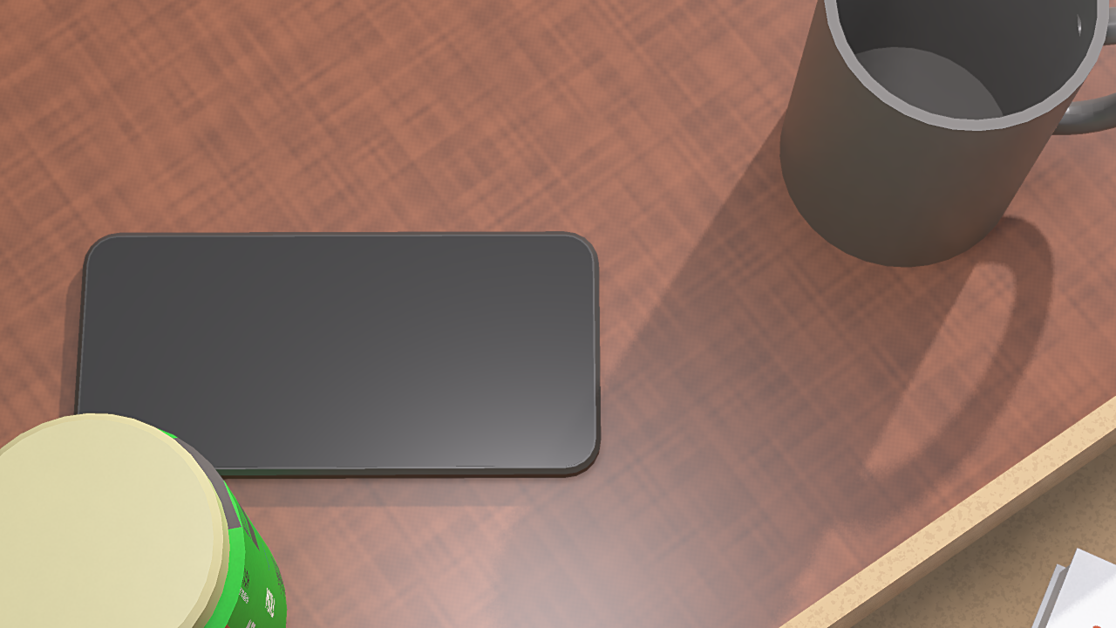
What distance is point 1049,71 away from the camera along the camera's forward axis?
1.995 feet

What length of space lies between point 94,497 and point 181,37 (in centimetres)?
20.5

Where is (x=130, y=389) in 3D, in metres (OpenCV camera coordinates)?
(-0.125, 0.022, 0.631)

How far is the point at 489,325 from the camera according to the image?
0.64 metres

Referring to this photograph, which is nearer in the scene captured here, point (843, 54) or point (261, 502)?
point (843, 54)

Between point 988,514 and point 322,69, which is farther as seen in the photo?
point 322,69

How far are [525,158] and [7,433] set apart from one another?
0.573ft

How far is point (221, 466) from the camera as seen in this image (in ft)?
2.05

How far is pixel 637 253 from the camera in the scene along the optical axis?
652 mm

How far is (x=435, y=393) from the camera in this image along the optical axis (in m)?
0.63

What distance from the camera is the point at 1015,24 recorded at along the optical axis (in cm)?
62.1

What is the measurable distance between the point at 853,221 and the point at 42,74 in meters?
0.25

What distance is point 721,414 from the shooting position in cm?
63.8

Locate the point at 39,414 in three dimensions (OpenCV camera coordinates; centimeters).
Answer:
(-15.3, 3.0, 63.7)

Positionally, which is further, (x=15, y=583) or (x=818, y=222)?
(x=818, y=222)

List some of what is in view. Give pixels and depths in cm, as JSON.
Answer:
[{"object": "phone", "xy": [350, 350], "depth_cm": 63.5}]

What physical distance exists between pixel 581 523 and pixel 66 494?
17.0 cm

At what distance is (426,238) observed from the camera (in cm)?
64.5
